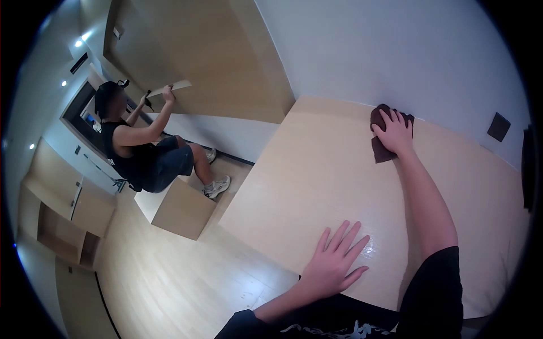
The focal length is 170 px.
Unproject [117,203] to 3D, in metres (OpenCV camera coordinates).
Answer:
(-2.218, 0.502, 1.752)

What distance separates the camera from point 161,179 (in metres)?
0.96

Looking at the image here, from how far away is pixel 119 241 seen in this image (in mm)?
1258

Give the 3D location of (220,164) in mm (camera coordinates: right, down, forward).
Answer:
(-465, -39, 1600)

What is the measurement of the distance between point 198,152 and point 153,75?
3.200ft

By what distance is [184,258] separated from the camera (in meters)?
1.12

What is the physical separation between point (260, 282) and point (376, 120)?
1.06 meters

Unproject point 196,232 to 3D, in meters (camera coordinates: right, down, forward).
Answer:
(-0.586, 0.515, 1.234)

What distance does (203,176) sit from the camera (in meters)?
1.16

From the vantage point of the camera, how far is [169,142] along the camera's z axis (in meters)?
1.19

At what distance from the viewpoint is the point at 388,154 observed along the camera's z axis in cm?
34.3

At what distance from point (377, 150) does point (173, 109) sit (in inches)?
50.53

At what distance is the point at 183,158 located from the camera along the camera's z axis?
102.3 centimetres

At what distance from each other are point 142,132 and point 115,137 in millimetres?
177

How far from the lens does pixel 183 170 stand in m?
1.04

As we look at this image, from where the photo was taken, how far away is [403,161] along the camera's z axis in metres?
0.28
